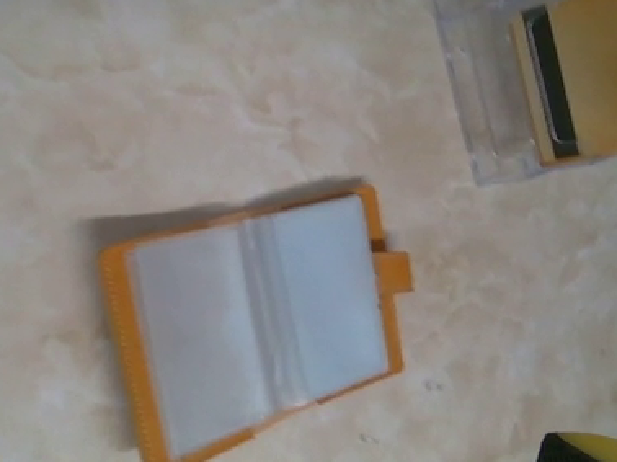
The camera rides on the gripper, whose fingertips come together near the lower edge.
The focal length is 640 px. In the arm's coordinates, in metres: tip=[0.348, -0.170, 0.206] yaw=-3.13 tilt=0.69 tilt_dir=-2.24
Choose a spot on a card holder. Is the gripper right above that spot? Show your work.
Card holder: at (252, 317)
Spot straight below the gripper: (5, 334)
Error right in the picture ≈ 0.109 m
Error up in the picture ≈ 0.005 m
Picture right, in the arm's axes = (cos(yaw), sin(yaw)) = (cos(-3.13), sin(-3.13)) = (-1.000, -0.012)
Picture up, in the arm's axes = (-sin(yaw), cos(yaw)) = (0.012, -1.000)
Move = error right × picture right + error up × picture up = 0.109 × (-1.000, -0.012) + 0.005 × (0.012, -1.000) = (-0.109, -0.006) m
New position = tip + move = (0.348, -0.170) + (-0.109, -0.006) = (0.239, -0.176) m
Distance to move = √((-0.109)² + (-0.006)²) = 0.109 m
Lined up (within 0.02 m)? 0.109 ≥ 0.02, so no
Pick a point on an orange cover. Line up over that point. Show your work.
Orange cover: at (390, 265)
Spot straight below the gripper: (5, 334)
Error right in the picture ≈ 0.188 m
Error up in the picture ≈ 0.029 m
Picture right, in the arm's axes = (cos(yaw), sin(yaw)) = (cos(-3.13), sin(-3.13)) = (-1.000, -0.012)
Picture up, in the arm's axes = (-sin(yaw), cos(yaw)) = (0.012, -1.000)
Move = error right × picture right + error up × picture up = 0.188 × (-1.000, -0.012) + 0.029 × (0.012, -1.000) = (-0.188, -0.031) m
New position = tip + move = (0.348, -0.170) + (-0.188, -0.031) = (0.160, -0.201) m
Distance to move = √((-0.188)² + (-0.031)²) = 0.191 m
Lined up already (within 0.02 m)? 0.191 ≥ 0.02, so no
